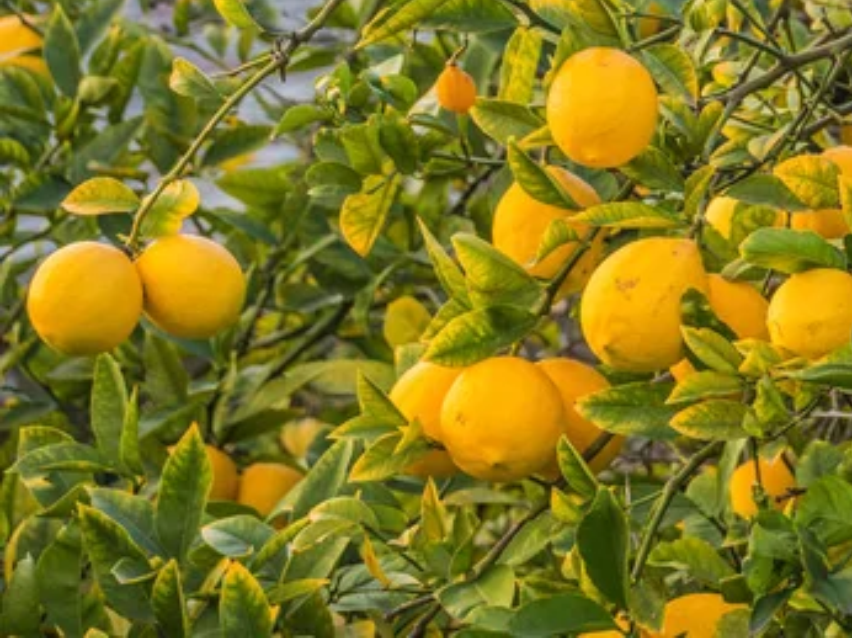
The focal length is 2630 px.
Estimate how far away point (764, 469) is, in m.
1.59
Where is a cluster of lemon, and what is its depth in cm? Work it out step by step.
Position in the image: (131, 291)
Endpoints: (25, 304), (245, 279)
Span in the image = √((245 - 25)² + (304 - 279)²) = 221 px
Physical span ≈ 13.9 cm
Distance = focal length × physical span / span in the image = 2630 × 13.9 / 221 = 165.4 cm
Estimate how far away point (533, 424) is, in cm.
147.1
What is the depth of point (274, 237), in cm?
218.0
